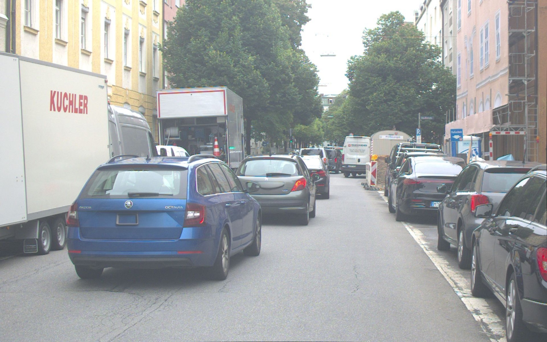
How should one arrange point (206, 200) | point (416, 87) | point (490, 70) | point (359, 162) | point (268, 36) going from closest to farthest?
point (206, 200) → point (490, 70) → point (268, 36) → point (359, 162) → point (416, 87)

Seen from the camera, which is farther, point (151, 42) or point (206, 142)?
point (151, 42)

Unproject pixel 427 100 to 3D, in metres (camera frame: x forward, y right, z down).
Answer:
(67.10, 10.72, -4.57)

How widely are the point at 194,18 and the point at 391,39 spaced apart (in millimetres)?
21404

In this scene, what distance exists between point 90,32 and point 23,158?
29063 mm

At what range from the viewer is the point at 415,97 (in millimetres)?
66499

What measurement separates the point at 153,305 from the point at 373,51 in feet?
205

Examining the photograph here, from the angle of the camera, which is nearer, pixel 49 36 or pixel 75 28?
pixel 49 36

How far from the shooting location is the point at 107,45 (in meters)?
43.7

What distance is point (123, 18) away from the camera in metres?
47.0

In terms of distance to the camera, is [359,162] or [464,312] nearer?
[464,312]

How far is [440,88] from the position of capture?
6759 centimetres

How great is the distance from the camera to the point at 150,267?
405 inches

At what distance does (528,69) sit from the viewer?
151ft

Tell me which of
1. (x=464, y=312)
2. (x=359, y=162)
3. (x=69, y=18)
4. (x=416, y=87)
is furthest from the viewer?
(x=416, y=87)

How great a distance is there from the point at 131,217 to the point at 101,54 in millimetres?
33359

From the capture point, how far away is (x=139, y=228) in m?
10.3

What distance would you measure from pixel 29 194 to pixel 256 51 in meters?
39.9

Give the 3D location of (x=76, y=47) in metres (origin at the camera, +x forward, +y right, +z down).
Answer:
(39.03, -7.81, -4.76)

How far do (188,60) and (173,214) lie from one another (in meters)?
43.2

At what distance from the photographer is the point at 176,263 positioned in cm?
1027

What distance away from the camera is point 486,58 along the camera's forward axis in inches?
2024

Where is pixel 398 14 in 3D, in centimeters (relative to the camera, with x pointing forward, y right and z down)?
(7051, 915, -1100)
